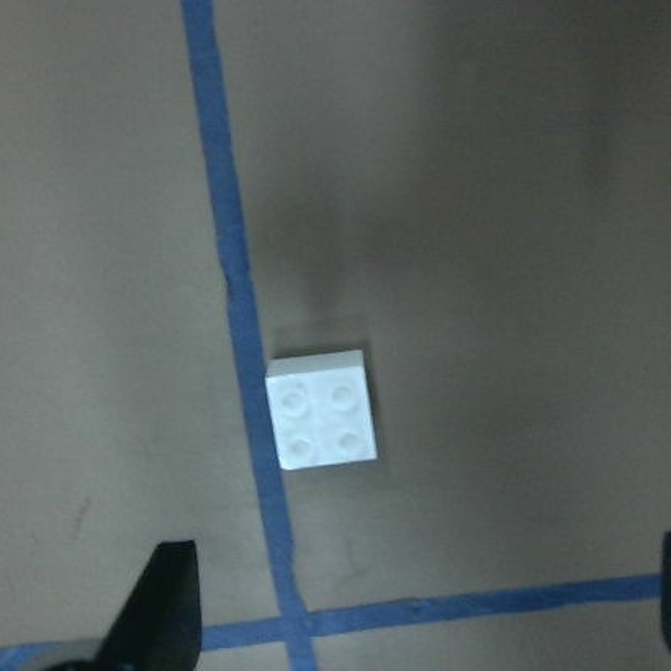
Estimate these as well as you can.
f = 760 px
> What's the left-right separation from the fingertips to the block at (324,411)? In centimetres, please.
Estimate: 2.6 cm to the left.
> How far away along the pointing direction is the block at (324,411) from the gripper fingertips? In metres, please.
0.085 m ahead.
